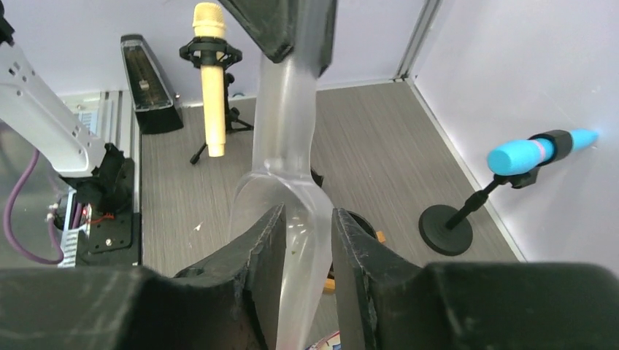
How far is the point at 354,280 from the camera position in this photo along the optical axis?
0.233ft

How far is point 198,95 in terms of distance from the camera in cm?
79.5

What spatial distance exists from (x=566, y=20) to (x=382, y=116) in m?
0.40

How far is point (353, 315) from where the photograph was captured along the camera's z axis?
7.2 cm

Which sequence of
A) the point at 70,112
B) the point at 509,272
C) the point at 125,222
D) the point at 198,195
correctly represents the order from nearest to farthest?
1. the point at 509,272
2. the point at 70,112
3. the point at 125,222
4. the point at 198,195

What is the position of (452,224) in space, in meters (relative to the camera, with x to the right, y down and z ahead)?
(0.280, 0.095, 0.622)

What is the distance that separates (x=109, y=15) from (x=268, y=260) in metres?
0.74

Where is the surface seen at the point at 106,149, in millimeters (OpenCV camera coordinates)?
(-332, -44, 508)

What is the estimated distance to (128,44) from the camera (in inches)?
22.67

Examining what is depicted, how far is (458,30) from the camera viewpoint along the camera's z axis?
2.385ft

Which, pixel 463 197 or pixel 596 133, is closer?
pixel 596 133

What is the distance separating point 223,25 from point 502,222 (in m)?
0.68

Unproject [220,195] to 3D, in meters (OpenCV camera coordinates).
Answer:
(-0.187, 0.040, 0.647)

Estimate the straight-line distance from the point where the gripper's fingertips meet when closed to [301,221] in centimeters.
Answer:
0.5

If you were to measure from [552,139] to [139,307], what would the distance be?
1.726 ft

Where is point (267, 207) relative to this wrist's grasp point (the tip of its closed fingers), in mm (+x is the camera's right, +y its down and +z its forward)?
(-19, -1, 11)

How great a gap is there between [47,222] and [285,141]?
2.131 ft

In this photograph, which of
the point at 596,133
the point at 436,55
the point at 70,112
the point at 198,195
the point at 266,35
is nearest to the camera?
the point at 266,35

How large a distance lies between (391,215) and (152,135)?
558mm

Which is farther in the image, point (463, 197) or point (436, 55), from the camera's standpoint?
point (436, 55)

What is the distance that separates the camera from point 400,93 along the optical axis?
0.88 metres

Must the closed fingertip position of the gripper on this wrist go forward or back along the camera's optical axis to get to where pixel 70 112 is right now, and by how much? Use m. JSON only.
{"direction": "forward", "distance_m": 0.279}

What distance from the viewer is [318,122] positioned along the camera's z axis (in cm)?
78.4

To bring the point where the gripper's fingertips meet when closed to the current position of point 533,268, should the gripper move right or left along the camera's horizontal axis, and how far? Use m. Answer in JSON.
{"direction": "right", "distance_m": 0.028}

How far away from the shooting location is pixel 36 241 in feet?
1.82

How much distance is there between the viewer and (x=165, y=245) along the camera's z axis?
0.58 m
